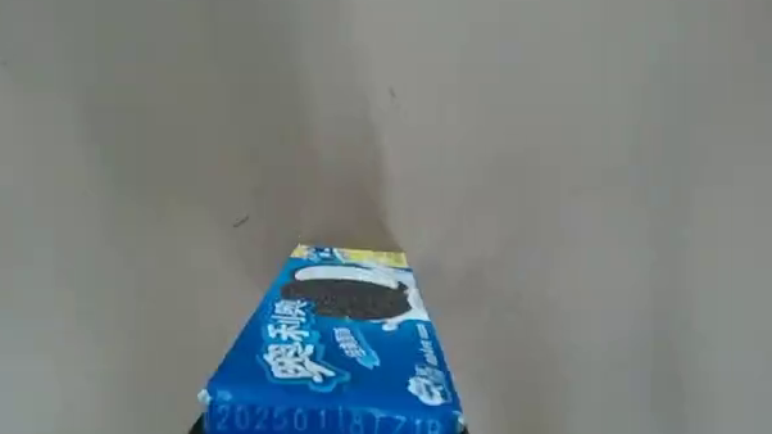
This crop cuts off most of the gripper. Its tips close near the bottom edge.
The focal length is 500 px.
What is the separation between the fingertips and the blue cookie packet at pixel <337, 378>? 4.1 cm
